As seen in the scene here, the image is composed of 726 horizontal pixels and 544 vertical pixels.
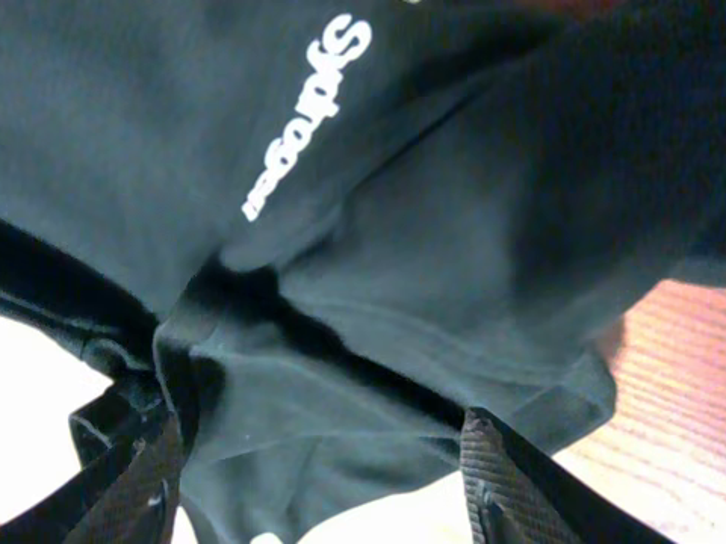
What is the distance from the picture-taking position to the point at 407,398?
0.624 feet

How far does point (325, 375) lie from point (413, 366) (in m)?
0.033

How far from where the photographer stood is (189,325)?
16.7cm

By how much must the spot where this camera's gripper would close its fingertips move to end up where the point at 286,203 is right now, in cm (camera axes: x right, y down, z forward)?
(-1.5, -5.6, 6.1)

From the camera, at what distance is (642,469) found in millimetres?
233

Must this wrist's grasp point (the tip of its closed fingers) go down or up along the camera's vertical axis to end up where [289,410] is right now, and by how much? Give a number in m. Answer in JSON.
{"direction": "down", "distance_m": 0.022}

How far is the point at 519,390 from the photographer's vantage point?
19.1cm

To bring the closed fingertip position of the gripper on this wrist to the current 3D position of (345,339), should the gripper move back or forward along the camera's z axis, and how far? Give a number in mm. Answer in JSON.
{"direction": "forward", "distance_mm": 86}

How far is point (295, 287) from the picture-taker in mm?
169

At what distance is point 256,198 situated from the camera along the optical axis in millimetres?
157

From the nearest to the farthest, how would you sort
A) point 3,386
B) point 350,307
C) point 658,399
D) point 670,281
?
1. point 350,307
2. point 670,281
3. point 658,399
4. point 3,386

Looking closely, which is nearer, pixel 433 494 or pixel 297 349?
pixel 297 349

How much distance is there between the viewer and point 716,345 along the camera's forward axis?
204 mm

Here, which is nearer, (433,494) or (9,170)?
(9,170)

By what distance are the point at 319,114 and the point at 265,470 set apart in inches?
6.68

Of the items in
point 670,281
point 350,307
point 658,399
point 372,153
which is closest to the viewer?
point 372,153

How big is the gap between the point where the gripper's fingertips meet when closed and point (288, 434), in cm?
11.9

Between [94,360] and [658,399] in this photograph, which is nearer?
[94,360]

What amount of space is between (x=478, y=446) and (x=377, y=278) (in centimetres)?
8.0

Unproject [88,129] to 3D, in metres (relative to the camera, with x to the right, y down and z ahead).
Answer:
(-0.090, -0.047, 0.153)

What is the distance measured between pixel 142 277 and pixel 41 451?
157 mm

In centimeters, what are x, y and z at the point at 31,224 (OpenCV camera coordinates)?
(-12.4, -1.8, 17.1)

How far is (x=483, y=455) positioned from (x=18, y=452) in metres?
0.288

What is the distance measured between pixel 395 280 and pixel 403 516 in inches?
6.19

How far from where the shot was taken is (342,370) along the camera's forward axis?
0.600ft

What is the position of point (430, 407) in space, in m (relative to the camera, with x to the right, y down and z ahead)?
(0.025, 0.052, 0.193)

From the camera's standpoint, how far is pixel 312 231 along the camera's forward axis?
163 millimetres
